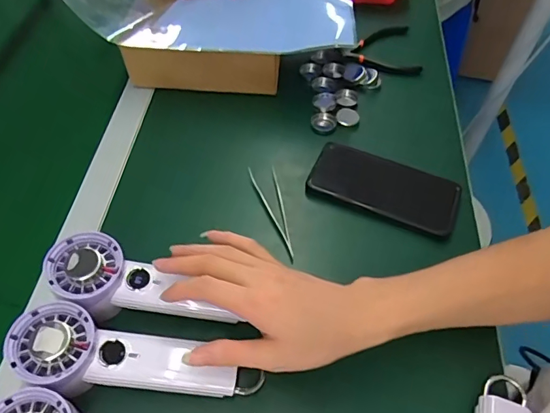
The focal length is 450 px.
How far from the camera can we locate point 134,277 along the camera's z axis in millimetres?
390

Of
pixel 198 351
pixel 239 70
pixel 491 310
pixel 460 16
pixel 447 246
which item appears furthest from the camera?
pixel 460 16

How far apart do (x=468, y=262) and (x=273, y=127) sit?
0.376 m

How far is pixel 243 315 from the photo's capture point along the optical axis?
32.7 centimetres

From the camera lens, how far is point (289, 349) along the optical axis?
32.6cm

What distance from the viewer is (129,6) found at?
60.1cm

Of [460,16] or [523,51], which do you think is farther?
[460,16]

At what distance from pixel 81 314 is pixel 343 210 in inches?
10.86

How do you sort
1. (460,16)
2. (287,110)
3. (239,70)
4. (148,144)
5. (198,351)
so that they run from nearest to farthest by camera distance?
(198,351) < (239,70) < (287,110) < (148,144) < (460,16)

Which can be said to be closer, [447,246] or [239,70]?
[447,246]

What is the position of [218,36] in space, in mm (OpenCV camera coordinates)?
(-95, -284, 748)

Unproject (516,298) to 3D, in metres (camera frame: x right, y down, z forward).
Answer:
(0.193, 0.073, 0.356)

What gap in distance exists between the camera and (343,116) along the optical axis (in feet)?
1.836

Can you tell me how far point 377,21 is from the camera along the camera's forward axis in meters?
0.692

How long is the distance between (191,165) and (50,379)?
1.499ft

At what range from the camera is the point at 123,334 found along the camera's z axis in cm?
36.8

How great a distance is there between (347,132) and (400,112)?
85 millimetres

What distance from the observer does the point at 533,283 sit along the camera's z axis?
0.357m

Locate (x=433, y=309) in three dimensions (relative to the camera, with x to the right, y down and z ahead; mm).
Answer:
(122, 80, 345)

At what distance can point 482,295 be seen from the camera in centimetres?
35.4

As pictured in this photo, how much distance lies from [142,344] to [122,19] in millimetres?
415

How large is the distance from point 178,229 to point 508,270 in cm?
56.8

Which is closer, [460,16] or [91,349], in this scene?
[91,349]
